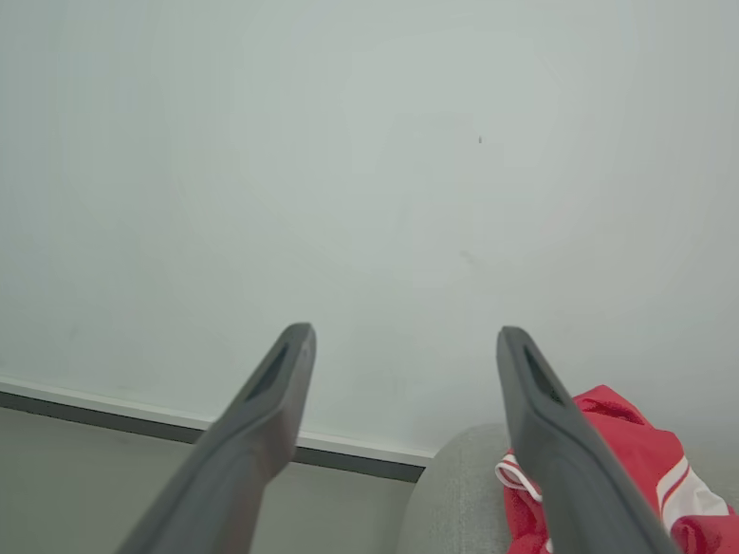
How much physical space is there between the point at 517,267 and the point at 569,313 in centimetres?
10.4

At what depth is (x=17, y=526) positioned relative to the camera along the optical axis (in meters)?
0.68

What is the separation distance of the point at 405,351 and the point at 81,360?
0.56m

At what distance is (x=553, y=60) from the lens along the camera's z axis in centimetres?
52.9

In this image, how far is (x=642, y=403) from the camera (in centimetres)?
66.8

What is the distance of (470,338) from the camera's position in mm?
680

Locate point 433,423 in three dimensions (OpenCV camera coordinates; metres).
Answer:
(0.105, 0.244, 0.750)

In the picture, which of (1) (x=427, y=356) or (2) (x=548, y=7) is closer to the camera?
(2) (x=548, y=7)

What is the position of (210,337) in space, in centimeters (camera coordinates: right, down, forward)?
(-25.5, 9.8, 76.2)

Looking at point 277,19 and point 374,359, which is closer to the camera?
point 277,19

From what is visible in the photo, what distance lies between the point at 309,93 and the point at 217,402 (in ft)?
1.73

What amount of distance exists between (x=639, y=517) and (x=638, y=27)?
0.60 m

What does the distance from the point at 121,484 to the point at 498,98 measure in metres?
0.81

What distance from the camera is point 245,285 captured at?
71.4 centimetres

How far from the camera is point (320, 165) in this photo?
2.058ft

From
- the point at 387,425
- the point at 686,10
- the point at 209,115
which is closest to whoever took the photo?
the point at 686,10

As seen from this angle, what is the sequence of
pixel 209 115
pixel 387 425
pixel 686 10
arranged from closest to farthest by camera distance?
pixel 686 10, pixel 209 115, pixel 387 425

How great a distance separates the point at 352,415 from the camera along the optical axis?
77.2 centimetres

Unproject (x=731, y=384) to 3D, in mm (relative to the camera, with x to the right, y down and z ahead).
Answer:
(540, 159, 626)

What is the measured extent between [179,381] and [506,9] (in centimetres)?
73.2

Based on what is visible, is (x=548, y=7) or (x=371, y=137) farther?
(x=371, y=137)

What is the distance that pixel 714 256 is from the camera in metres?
0.57

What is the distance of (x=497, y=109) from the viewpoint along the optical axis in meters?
0.56
